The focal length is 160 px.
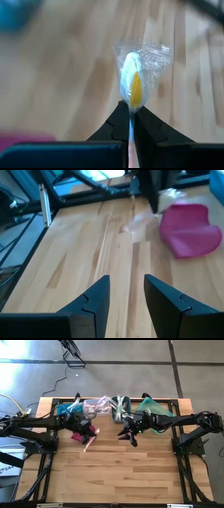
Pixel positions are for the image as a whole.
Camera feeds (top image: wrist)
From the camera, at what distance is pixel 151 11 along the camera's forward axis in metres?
0.438

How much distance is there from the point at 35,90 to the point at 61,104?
0.140 feet

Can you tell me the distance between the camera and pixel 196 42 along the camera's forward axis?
0.468 m

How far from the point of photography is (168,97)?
0.331 meters

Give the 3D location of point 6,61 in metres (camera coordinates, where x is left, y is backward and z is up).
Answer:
(0.154, -0.232, 0.032)

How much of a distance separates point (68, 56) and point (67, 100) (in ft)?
0.262

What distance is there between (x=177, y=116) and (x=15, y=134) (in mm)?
282

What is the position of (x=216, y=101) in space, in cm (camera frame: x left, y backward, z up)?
(-26.4, -39.1, -4.4)

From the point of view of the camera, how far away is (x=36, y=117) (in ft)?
0.715

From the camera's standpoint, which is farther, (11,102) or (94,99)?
(94,99)

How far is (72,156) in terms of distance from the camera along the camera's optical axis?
0.035 metres

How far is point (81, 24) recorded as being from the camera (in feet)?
1.043

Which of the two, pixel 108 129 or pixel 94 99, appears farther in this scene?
pixel 94 99

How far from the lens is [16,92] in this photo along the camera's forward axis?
22.1 cm

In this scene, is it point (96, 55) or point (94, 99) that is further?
point (96, 55)

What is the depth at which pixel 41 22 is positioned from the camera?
28.3cm

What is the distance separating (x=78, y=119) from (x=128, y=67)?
0.166 m
